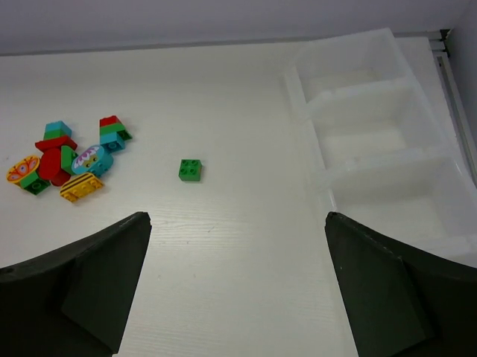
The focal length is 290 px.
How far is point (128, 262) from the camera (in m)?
0.122
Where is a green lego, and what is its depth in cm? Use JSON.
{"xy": [191, 166], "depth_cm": 48.2}
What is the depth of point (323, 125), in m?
0.483
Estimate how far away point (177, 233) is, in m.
0.452
